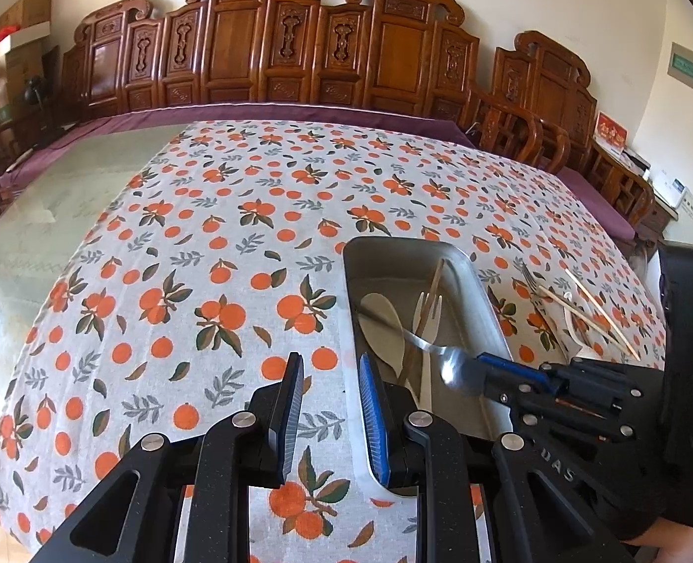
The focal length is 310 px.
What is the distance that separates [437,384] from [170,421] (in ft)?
0.707

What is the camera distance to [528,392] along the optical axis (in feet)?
0.427

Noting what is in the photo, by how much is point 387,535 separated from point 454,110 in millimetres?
1443

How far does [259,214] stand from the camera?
0.359 m

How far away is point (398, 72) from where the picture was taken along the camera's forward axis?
41.52 inches

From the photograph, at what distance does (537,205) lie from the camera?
52.2cm

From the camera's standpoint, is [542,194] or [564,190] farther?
[564,190]

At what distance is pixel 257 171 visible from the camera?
0.435m

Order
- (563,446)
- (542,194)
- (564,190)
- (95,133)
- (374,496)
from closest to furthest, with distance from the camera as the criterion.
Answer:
(563,446) → (374,496) → (542,194) → (564,190) → (95,133)

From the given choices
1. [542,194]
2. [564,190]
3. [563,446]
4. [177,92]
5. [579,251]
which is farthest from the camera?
[177,92]

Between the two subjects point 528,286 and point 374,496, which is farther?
point 528,286

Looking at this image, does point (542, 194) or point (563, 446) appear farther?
point (542, 194)

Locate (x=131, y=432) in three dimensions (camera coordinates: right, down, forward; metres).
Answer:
(-0.162, 0.115, 0.167)

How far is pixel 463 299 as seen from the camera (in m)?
0.277

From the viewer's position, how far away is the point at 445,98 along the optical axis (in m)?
1.117

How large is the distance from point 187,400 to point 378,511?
0.162 m

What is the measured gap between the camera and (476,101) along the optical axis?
1.050 meters

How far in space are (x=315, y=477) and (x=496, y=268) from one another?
1.039 feet

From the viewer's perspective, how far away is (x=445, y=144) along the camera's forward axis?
2.129 ft

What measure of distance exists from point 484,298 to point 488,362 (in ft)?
0.284

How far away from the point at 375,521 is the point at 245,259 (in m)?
0.267

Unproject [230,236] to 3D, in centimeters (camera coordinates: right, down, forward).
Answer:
(-13.1, -5.2, 32.6)

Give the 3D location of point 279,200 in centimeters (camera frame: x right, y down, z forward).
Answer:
(-8.8, -10.7, 38.5)
